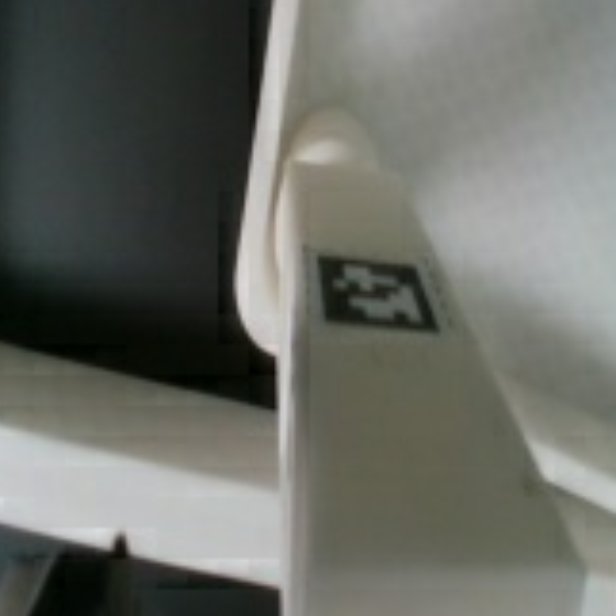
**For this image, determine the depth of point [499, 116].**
19.3 centimetres.

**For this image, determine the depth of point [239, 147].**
20.2 centimetres.

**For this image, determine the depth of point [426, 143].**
19.6 centimetres.

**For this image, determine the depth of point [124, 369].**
22.1 centimetres.

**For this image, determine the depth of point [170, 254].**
21.1 centimetres.

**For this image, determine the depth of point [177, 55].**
19.7 centimetres.

